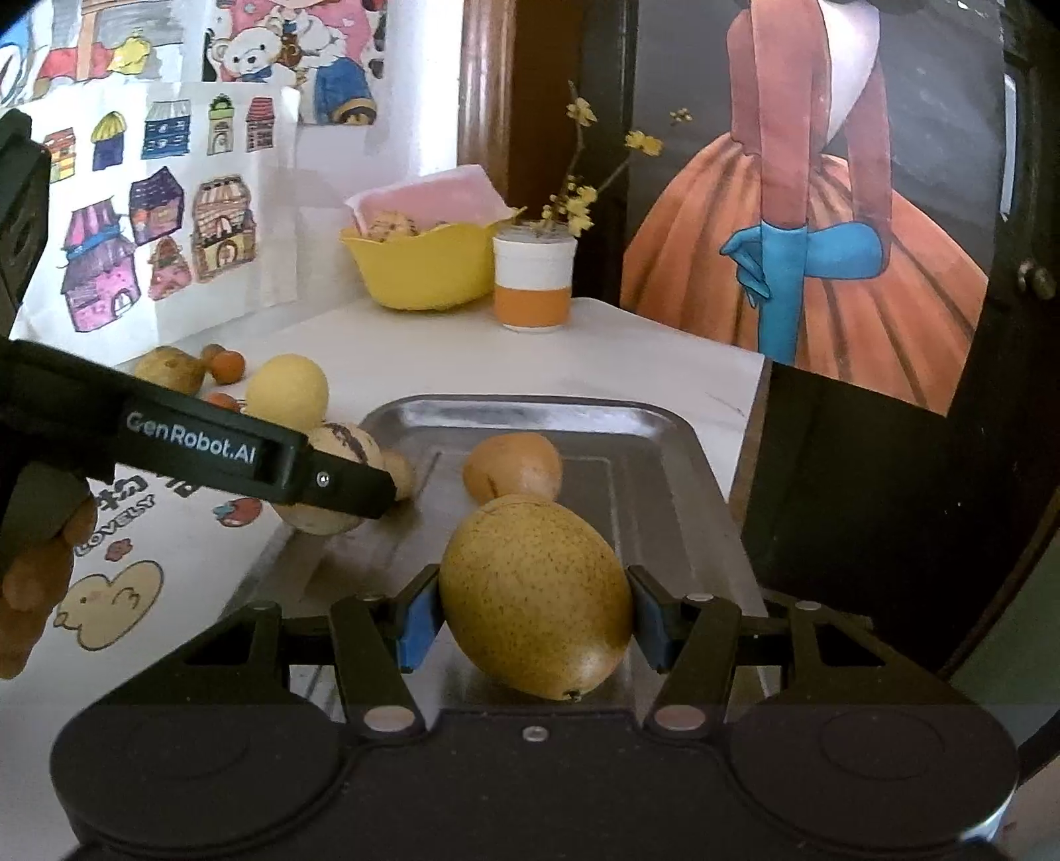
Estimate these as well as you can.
- Tapping the small orange at (226,365) on its left side as the camera sees it: will that move the small orange at (226,365) away from the orange-and-white cup at (535,264)?
= no
- If the small orange at (226,365) is towed to the right on screen, is it being pulled toward the orange-and-white cup at (535,264)?
= yes
